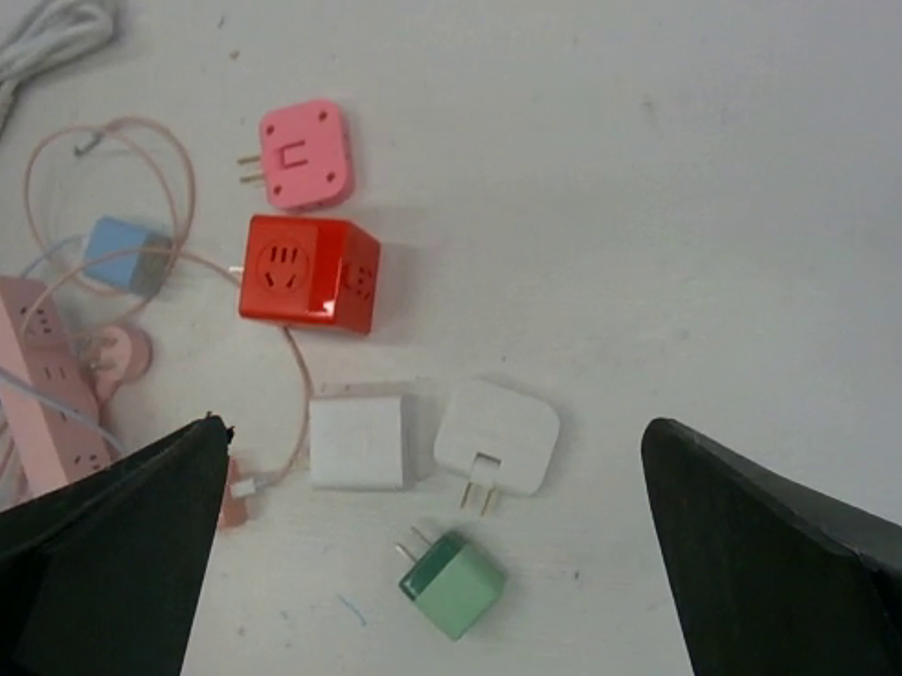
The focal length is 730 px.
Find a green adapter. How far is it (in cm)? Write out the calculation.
Location: (452, 583)
Edge pixels: (415, 604), (472, 547)
Span in pixels = √((472 - 415)² + (604 - 547)²) = 81 px
True span ≈ 4.4 cm
Distance from the camera = focal length · true span / span in pixels = 730 · 4.4 / 81 = 39.7 cm
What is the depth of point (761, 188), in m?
0.396
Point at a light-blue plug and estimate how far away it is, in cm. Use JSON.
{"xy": [127, 252], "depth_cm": 45.3}
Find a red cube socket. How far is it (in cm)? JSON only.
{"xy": [311, 272], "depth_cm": 39.1}
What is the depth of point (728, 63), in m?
0.406
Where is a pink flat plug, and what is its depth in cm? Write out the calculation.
Location: (305, 151)
Edge pixels: (260, 165), (350, 147)
Span in pixels = √((350 - 260)² + (165 - 147)²) = 92 px
True span ≈ 6.0 cm
Distance from the camera = focal length · true span / span in pixels = 730 · 6.0 / 92 = 47.6 cm
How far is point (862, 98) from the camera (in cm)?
38.8
